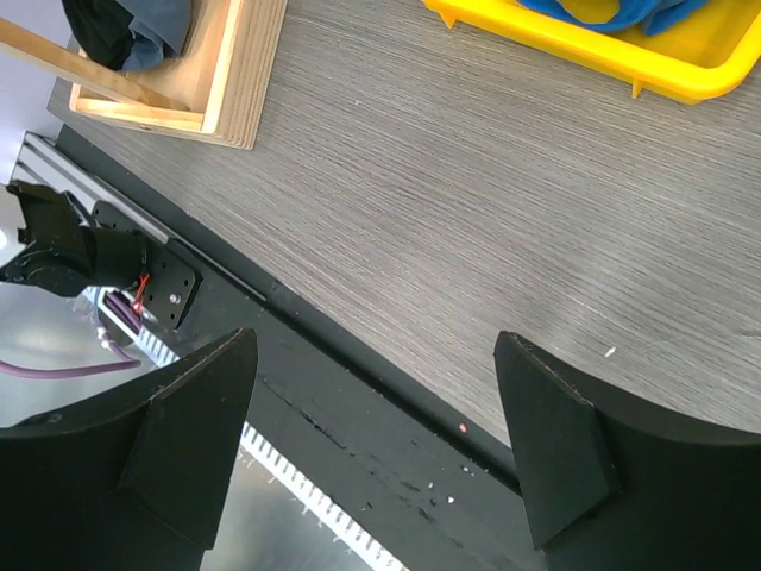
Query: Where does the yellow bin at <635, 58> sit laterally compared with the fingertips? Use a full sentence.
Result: Centering the tool tip on the yellow bin at <635, 58> calls for a sideways translation of 14.0 centimeters to the right.
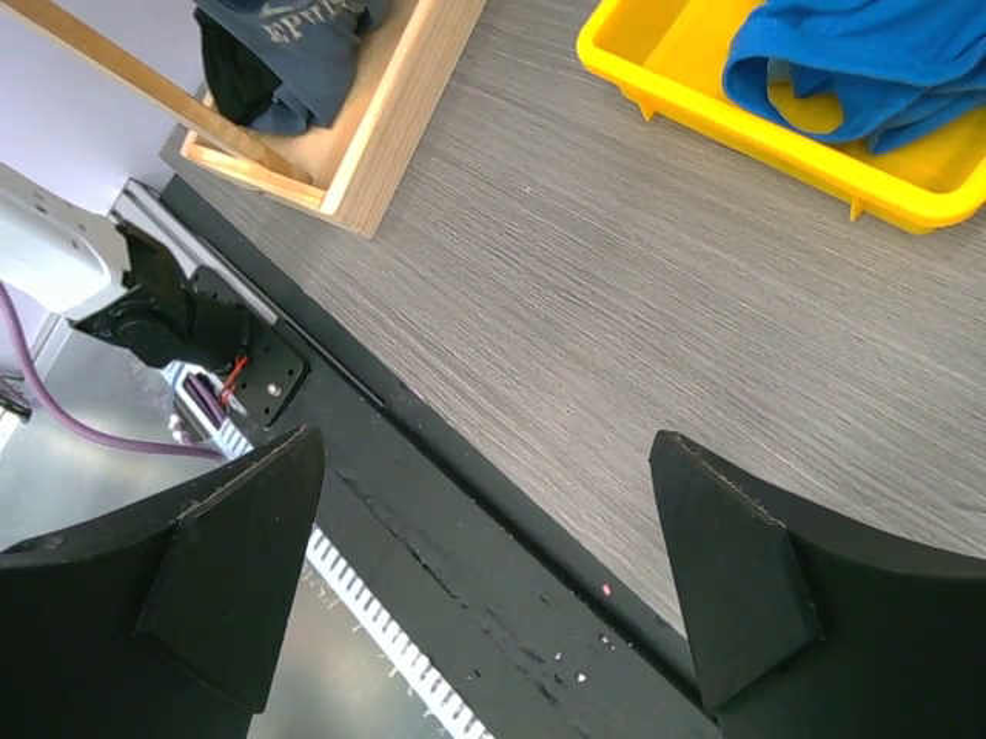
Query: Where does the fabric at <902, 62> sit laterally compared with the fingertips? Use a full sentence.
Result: Centering the tool tip on the fabric at <902, 62> calls for a sideways translation of 19.7 centimeters to the right.
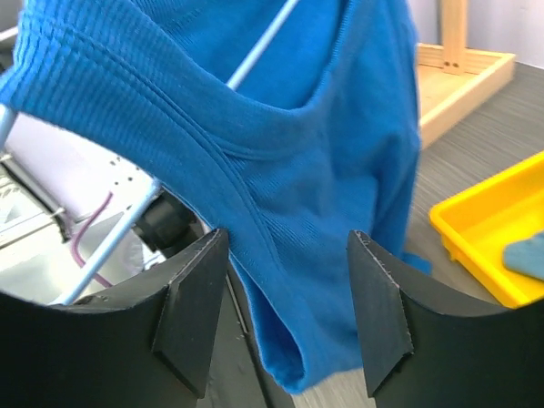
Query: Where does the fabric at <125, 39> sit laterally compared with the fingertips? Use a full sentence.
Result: Centering the tool tip on the fabric at <125, 39> calls for a sideways translation of 4.7 centimeters to the left.
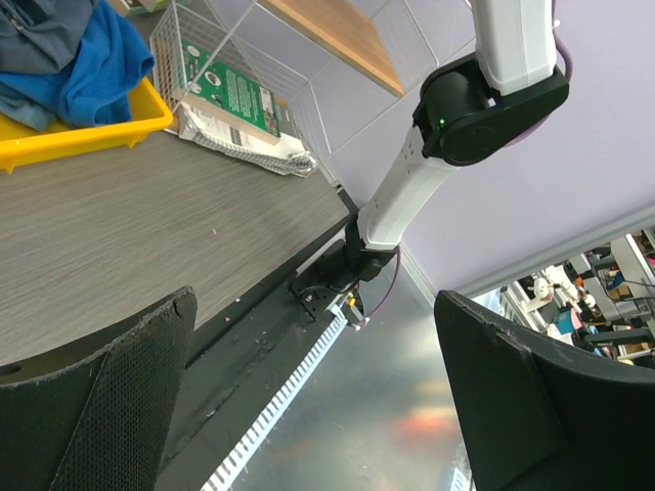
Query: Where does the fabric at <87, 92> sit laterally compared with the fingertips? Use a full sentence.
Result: Centering the tool tip on the fabric at <87, 92> calls for a sideways translation of 26.4 centimeters to the left.
